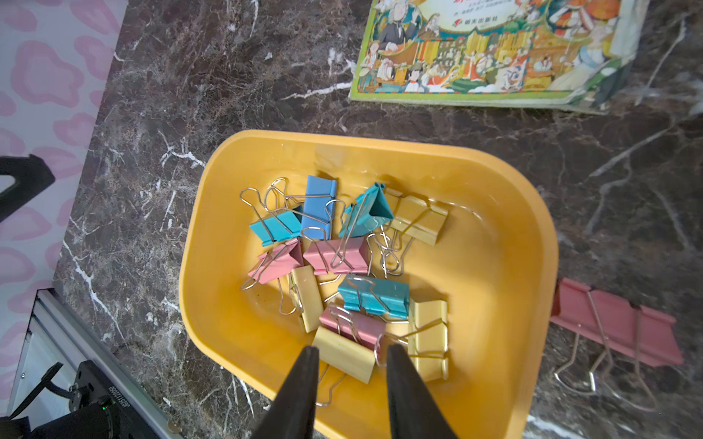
**Question:** A curtain is lowered over the photo from its top edge. Which of the binder clips or the yellow clip gets covered first?
**Answer:** the binder clips

**Question:** Which half of the frame is the better place to drop a tool that must not touch the part of the yellow storage box at (495, 213), right or left?
**Answer:** left

**Question:** To shove the yellow storage box at (495, 213) toward the middle of the image, which side of it do you press on, left or right?
**Answer:** right

**Question:** Rejecting the object shown lower in the frame, which of the yellow clip or the binder clips would be chosen?
**Answer:** the binder clips

